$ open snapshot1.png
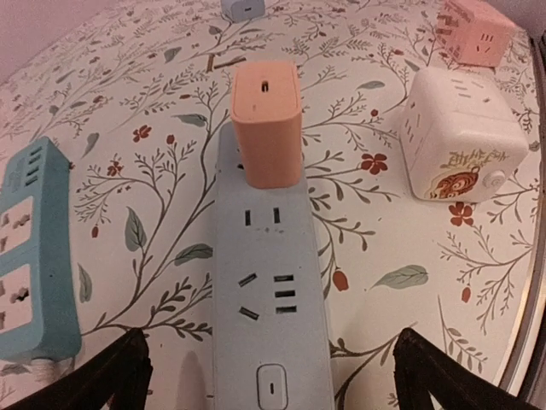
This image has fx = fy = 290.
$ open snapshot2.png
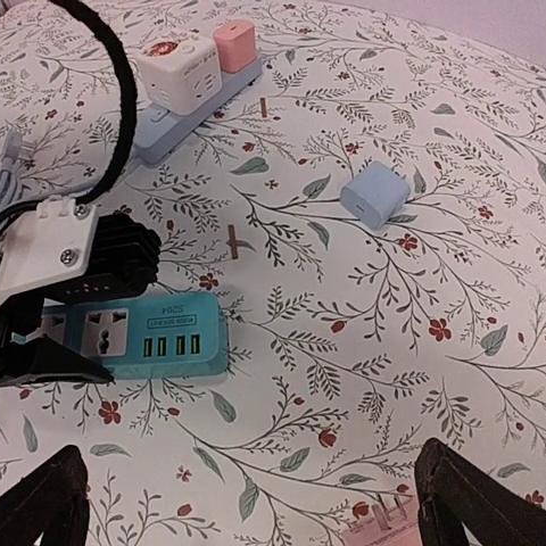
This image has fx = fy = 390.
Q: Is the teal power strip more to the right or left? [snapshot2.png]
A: left
